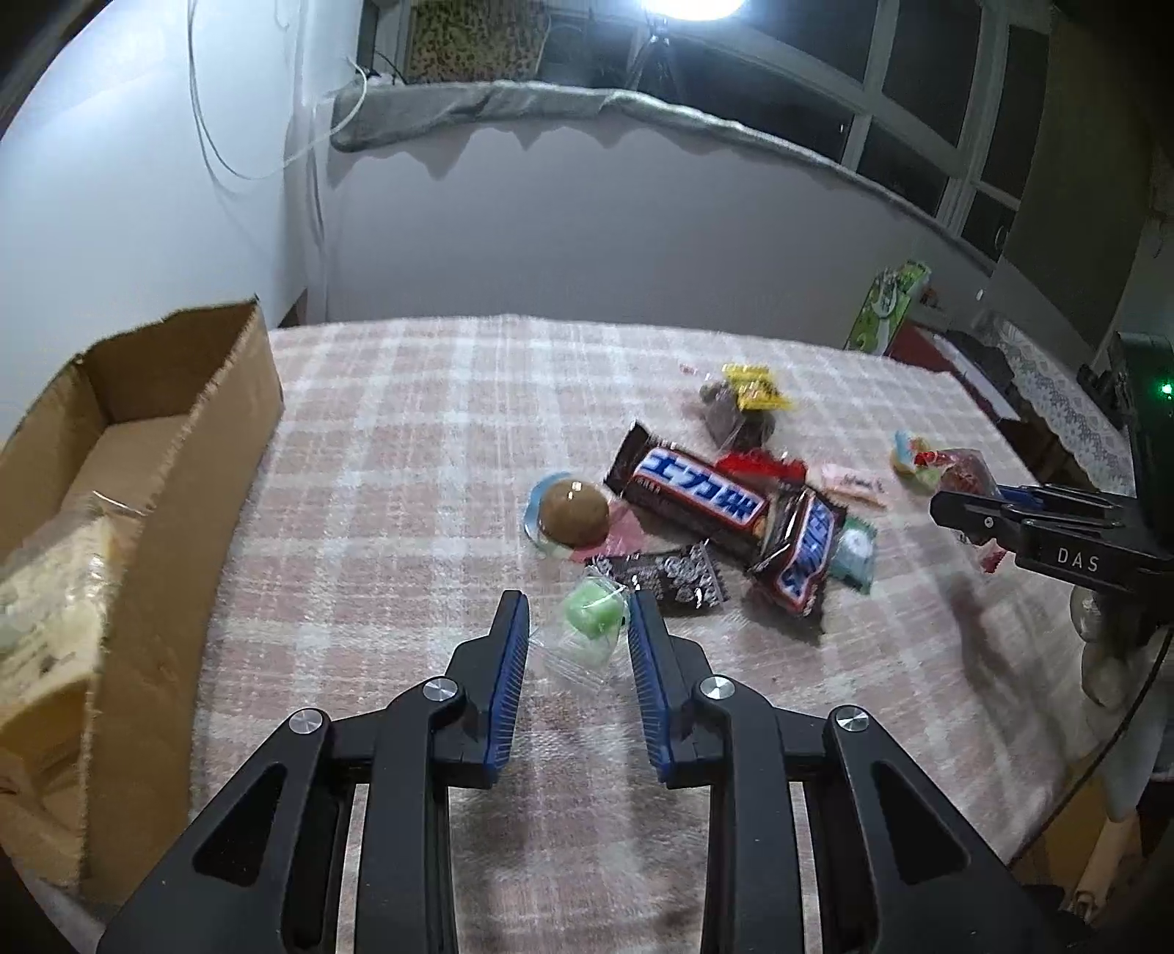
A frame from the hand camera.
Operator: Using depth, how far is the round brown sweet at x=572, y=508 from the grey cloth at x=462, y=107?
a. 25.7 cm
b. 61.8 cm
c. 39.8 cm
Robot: b
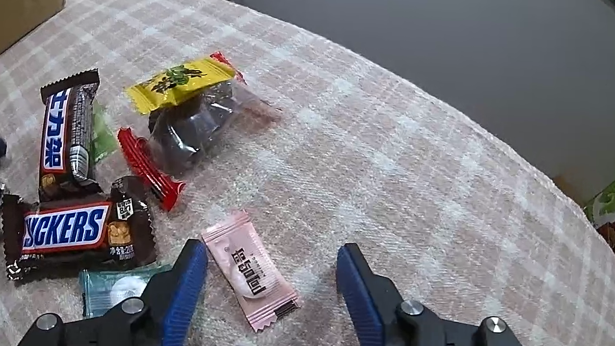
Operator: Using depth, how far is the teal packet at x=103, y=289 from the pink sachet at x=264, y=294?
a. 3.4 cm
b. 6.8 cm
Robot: b
